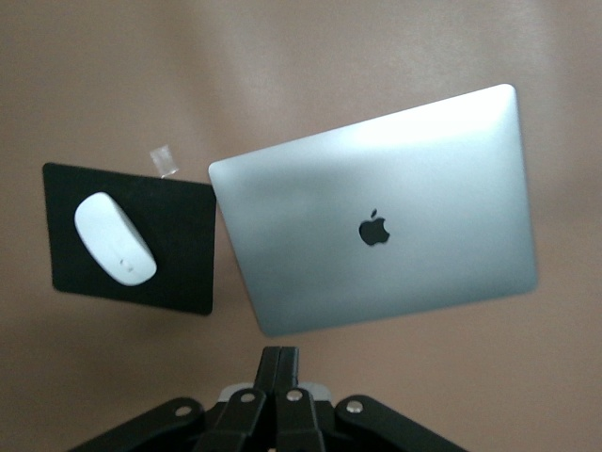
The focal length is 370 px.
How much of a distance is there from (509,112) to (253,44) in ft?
0.81

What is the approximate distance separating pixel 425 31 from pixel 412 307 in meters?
0.27

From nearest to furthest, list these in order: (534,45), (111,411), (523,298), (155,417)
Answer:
1. (155,417)
2. (534,45)
3. (523,298)
4. (111,411)

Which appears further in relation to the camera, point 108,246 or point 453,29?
point 108,246

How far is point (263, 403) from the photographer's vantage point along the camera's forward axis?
11.4 centimetres

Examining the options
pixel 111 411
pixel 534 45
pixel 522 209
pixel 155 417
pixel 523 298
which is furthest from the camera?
pixel 111 411

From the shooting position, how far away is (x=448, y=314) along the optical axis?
40.1 centimetres

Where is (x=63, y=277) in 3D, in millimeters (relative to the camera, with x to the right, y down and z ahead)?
(-300, 59, 451)

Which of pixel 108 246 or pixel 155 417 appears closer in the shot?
pixel 155 417

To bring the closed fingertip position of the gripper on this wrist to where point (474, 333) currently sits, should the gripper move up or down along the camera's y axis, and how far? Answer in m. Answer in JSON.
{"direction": "down", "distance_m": 0.053}

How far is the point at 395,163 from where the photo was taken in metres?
0.36

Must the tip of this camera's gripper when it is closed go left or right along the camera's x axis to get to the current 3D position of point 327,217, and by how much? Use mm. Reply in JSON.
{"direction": "right", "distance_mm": 35}

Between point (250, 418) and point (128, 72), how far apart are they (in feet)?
1.25

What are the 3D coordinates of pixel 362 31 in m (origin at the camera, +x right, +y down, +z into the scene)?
(0.054, -0.183, 0.334)

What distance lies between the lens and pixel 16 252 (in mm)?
450

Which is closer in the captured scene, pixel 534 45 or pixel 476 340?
pixel 534 45

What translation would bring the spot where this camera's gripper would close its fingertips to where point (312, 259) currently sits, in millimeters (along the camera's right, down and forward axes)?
(20, -30, 233)

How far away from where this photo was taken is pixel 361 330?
421 mm

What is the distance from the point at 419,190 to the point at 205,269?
0.25 meters

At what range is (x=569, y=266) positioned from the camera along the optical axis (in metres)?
0.37

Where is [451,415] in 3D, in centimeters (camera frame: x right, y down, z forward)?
(17.9, 22.5, 43.8)

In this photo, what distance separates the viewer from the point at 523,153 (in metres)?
0.34

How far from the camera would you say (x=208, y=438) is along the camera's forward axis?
9.0cm

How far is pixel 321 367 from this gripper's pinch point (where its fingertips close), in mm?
298

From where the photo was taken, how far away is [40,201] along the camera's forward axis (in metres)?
0.42

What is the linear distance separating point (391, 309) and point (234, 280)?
0.594 ft

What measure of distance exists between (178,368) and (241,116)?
0.33 metres
